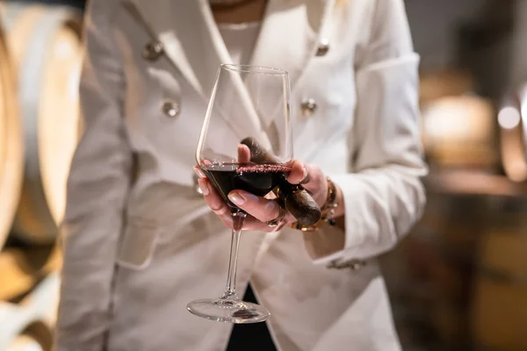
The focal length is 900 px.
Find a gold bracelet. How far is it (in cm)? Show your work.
Position in the image: (324, 211)
Opposite edges: (306, 231), (335, 186)
Apparent size = √((335 - 306)² + (231 - 186)²) = 54 px
True size ≈ 5.1 cm
Depth = focal length × true size / apparent size = 900 × 5.1 / 54 = 85.0 cm
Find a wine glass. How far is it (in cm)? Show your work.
Position in the image: (243, 161)
Opposite edges: (227, 322), (254, 66)
Apparent size = √((254 - 227)² + (322 - 66)²) = 257 px
True size ≈ 21.3 cm
Depth = focal length × true size / apparent size = 900 × 21.3 / 257 = 74.6 cm
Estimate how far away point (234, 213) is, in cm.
76.6
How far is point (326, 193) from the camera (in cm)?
84.7
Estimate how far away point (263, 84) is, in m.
0.747
